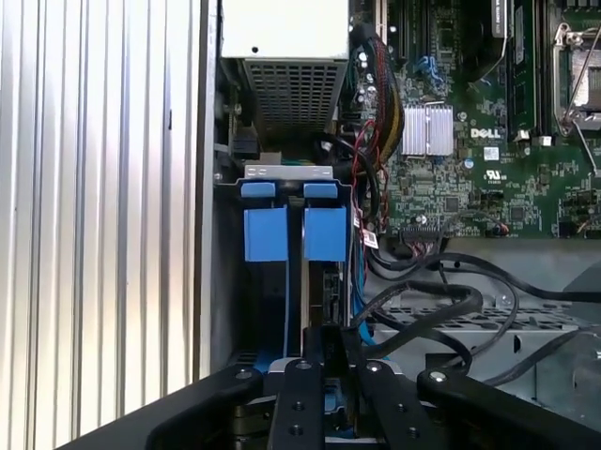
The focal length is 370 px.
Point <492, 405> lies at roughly 9cm from the camera.
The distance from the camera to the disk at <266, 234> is 18cm.
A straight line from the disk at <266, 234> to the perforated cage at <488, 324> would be 17cm long.
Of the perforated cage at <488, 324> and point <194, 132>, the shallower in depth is the perforated cage at <488, 324>.
